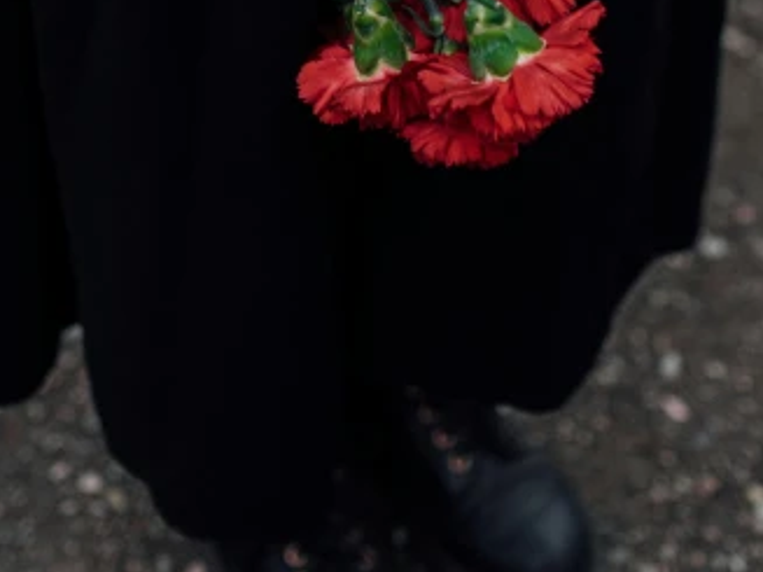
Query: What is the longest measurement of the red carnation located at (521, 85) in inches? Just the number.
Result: 2.8
